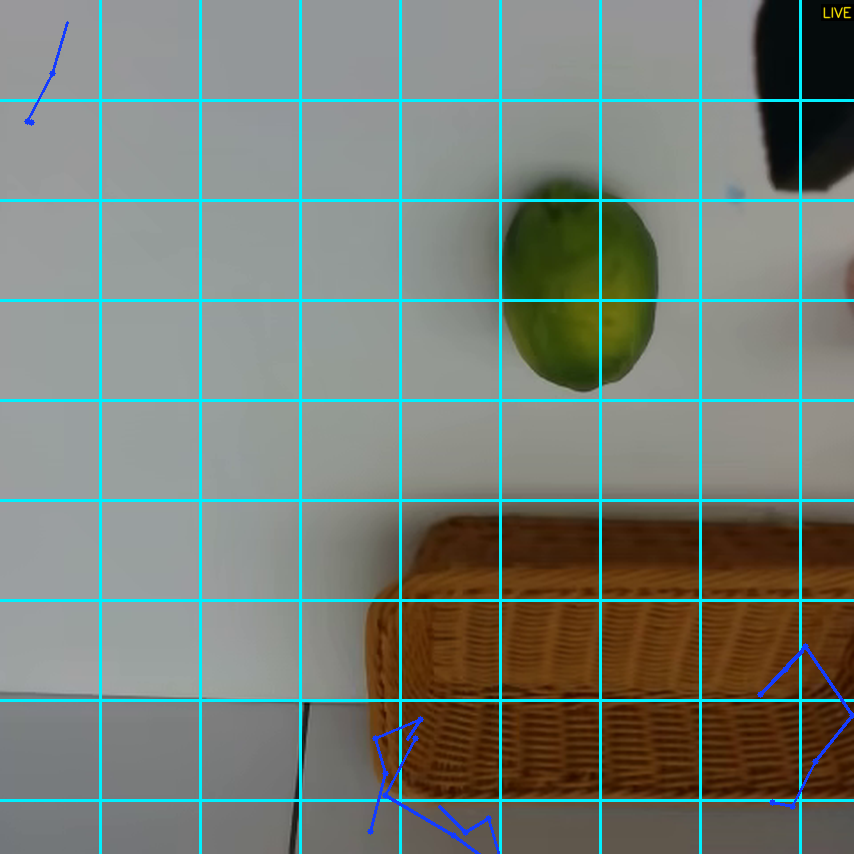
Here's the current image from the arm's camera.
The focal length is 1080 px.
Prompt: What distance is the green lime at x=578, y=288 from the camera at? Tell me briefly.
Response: About 384mm from the camera.

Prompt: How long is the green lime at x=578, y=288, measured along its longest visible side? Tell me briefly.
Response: Roughly 79mm.

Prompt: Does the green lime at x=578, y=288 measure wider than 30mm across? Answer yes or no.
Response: yes

